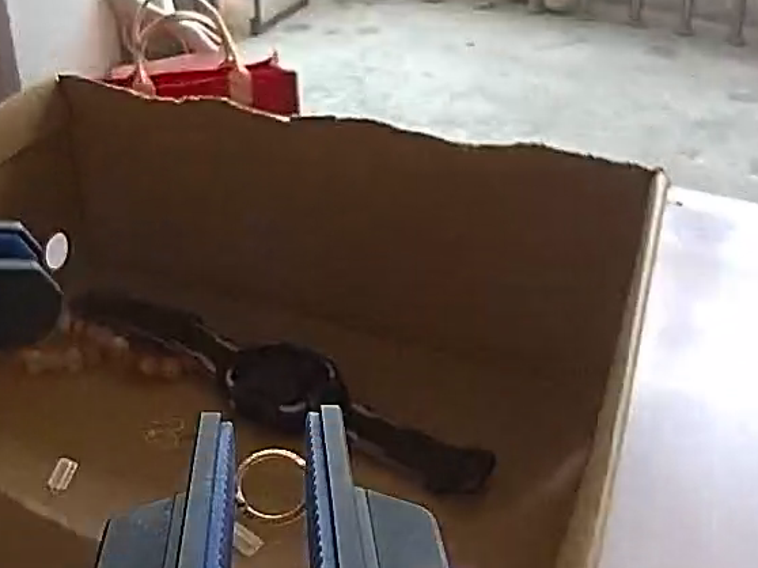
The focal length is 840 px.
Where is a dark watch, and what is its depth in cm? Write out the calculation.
Position in the image: (271, 385)
Edge pixels: (266, 428), (298, 345)
Span in pixels = √((298 − 266)² + (428 − 345)²) = 89 px
Real span ≈ 3.7 cm
Distance = focal length × real span ÷ span in pixels = 840 × 3.7 ÷ 89 = 34.9 cm
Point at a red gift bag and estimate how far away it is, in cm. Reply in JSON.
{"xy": [218, 71], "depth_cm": 122.3}
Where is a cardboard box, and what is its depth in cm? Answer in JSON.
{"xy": [474, 286], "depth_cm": 32.2}
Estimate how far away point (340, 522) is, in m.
0.094
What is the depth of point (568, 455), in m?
0.299
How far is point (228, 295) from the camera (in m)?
0.388
